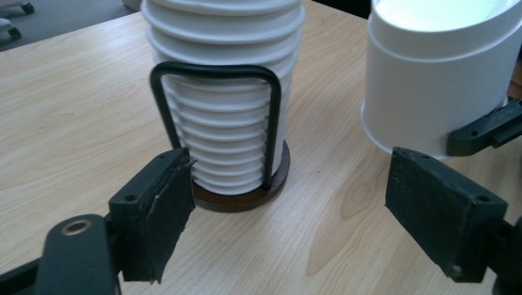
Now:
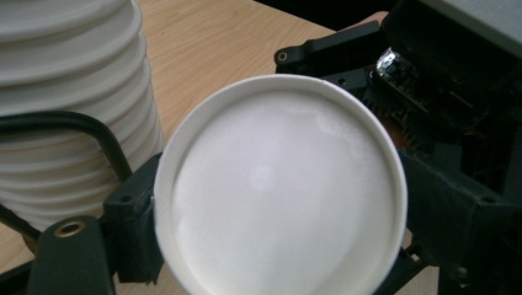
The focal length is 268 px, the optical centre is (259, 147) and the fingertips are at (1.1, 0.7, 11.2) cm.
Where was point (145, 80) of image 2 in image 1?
[295, 57]
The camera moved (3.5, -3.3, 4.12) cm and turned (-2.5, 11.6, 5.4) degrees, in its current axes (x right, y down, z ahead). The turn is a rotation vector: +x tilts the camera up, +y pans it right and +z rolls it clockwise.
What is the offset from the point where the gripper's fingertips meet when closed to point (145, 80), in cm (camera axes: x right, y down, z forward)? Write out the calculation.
In image 1: (295, 57)
Lens distortion: small
Without the rotation = (295, 57) rotated by (2.5, -11.6, -5.4) degrees = (231, 44)
Disparity in x = 231 − 145 = 86 px
Pixels from centre = 231 − 259 = -28 px
Depth = (focal length × move right − pixels from centre × move ahead) ÷ disparity = (268 × 3.5 − (-28) × 4.12) ÷ 86 = (938 − (-115.36)) ÷ 86 = 1053.36 ÷ 86 = 12.2 cm
Right of the camera = (x − centre x) × depth ÷ focal length = (145 − 259) × 12.2 ÷ 268 = -5.2 cm
Down from the camera = (y − centre y) × depth ÷ focal length = (80 − 147) × 12.2 ÷ 268 = -3.0 cm
From the fingertips = (right, down, depth) − fingertips = (-5.2, -3.0, 12.2) − (1.1, 0.7, 11.2) = (-6.3, -3.7, 1.0) cm
Is that point where the fingertips would close? no
